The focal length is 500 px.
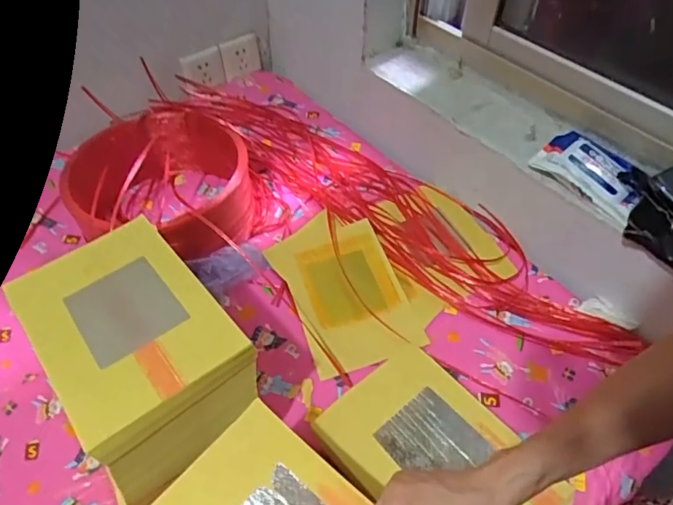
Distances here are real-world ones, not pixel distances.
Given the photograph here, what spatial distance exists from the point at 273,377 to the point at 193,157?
1.446 feet

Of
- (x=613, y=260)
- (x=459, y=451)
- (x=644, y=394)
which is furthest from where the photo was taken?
(x=613, y=260)

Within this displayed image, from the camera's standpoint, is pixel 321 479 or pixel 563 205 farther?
pixel 563 205

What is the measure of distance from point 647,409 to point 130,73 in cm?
104.9

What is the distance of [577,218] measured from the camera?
0.725 meters

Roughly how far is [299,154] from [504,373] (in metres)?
0.536

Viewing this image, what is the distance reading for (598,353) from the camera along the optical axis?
663 mm

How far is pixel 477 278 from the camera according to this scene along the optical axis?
734mm

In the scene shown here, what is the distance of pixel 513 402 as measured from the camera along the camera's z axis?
63.1 centimetres

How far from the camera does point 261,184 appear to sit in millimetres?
890

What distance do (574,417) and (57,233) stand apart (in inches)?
31.11

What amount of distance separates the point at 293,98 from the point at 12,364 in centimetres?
71.2

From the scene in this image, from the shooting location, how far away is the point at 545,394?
0.636m

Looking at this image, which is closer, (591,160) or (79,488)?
(79,488)

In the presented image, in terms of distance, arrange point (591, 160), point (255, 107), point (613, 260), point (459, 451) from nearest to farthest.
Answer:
1. point (459, 451)
2. point (591, 160)
3. point (613, 260)
4. point (255, 107)

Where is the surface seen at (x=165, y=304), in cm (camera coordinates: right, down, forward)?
(-17.4, 5.3, 51.3)

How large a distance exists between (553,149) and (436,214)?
0.701ft

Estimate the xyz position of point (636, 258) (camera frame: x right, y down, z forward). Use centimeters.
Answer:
(42.2, 0.9, 71.0)

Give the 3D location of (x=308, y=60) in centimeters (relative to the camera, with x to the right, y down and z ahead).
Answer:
(-6.2, -42.9, 112.5)

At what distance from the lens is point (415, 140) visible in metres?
0.861

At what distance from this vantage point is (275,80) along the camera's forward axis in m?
1.136

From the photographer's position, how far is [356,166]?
931mm

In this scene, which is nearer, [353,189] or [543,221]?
[543,221]
